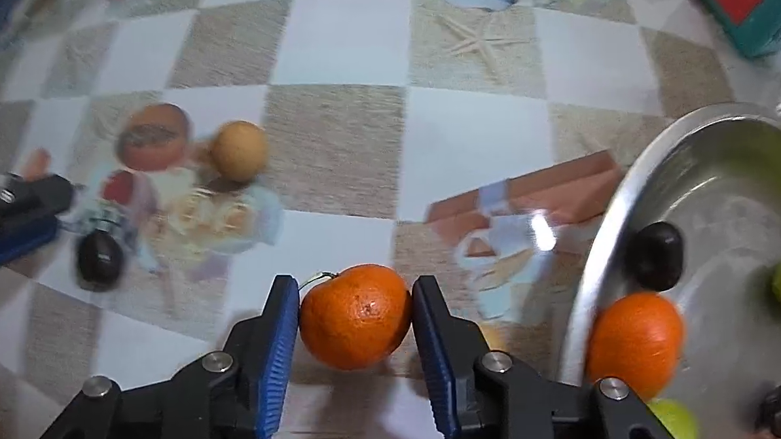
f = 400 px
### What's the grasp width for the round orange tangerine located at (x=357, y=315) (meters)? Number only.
0.037

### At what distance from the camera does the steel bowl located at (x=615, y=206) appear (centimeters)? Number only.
11.5

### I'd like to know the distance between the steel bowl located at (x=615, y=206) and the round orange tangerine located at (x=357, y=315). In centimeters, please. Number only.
9.3

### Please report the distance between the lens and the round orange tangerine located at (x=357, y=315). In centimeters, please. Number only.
11.2

